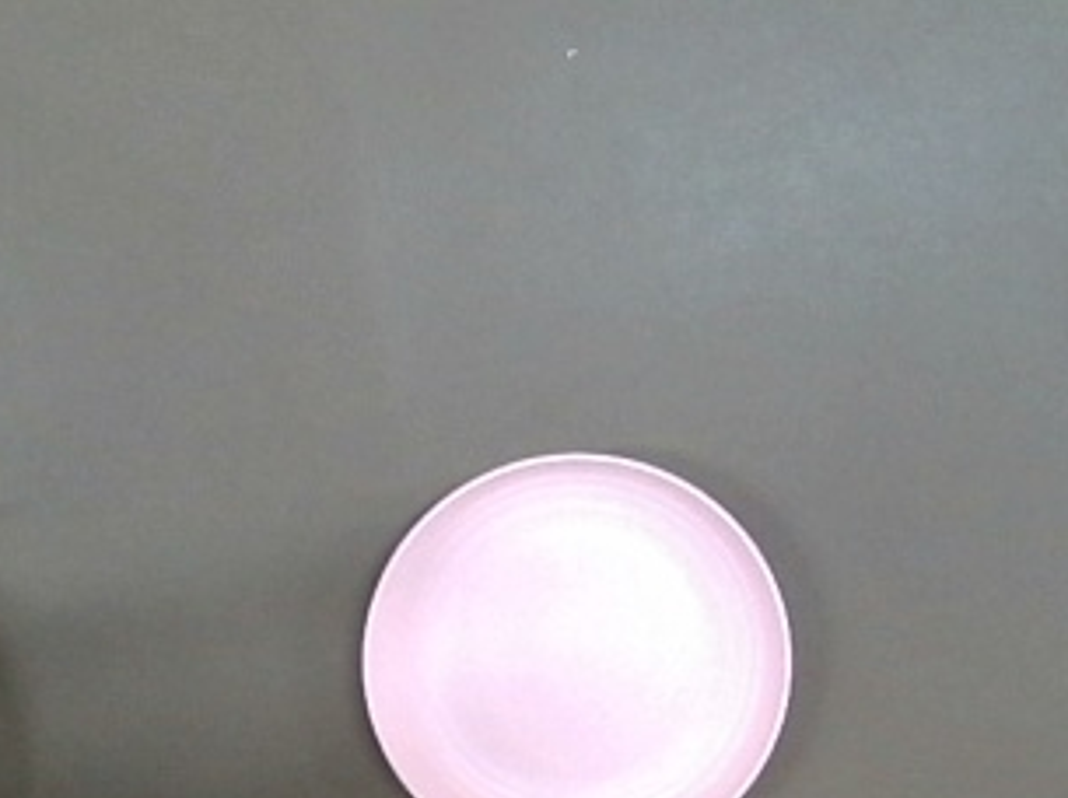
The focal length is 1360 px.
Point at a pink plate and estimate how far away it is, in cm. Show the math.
Location: (572, 663)
Opposite edges: (365, 663), (789, 663)
Size in the image = 789 − 365 = 424 px
Real size ≈ 19.6 cm
Depth = focal length × real size / size in the image = 1360 × 19.6 / 424 = 62.9 cm
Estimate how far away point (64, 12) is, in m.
0.599
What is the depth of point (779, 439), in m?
0.629
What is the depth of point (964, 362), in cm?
62.3
